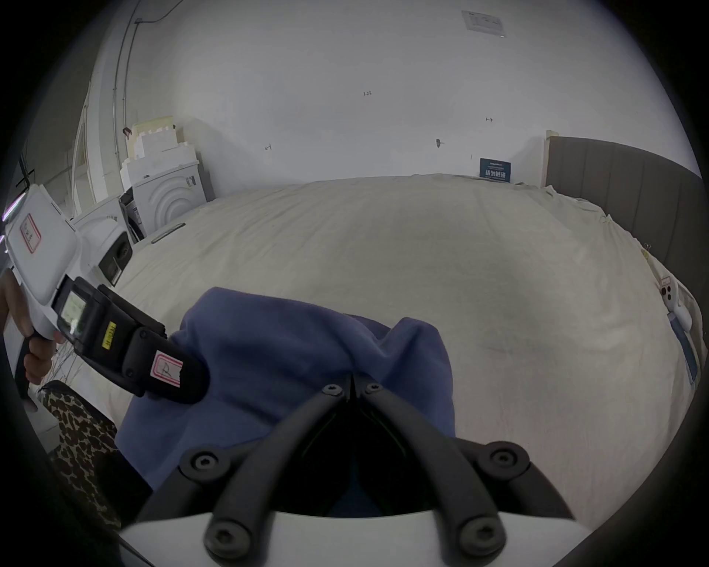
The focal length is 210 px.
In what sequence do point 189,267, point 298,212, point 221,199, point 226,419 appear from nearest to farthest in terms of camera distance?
point 226,419 → point 189,267 → point 298,212 → point 221,199

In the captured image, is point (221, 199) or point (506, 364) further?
point (221, 199)

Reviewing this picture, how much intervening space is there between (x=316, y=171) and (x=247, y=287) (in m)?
1.07

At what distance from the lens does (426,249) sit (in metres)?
0.27

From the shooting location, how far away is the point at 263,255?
30.7cm

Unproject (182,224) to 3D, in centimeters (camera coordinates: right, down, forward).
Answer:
(-73.6, -25.2, 67.4)

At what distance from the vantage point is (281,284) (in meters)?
0.24

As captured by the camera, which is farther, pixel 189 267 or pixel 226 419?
pixel 189 267

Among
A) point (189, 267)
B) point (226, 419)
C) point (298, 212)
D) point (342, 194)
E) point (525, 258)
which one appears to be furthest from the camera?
point (342, 194)

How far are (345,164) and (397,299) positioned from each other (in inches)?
42.04

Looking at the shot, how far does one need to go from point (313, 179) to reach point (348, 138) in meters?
0.32

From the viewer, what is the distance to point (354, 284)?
227 millimetres

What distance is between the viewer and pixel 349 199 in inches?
20.24

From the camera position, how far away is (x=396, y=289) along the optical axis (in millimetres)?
214

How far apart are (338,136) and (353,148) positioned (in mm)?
109

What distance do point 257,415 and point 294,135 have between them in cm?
131.8

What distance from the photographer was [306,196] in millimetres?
615

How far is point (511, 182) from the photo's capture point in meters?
0.82

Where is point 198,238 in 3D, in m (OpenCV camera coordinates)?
(-0.407, -0.118, 0.442)

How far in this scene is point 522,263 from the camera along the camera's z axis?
22.1 centimetres

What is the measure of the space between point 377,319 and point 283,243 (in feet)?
0.74

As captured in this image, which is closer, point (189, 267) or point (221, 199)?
point (189, 267)

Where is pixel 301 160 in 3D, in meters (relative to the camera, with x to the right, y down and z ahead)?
(-0.312, -0.722, 1.070)
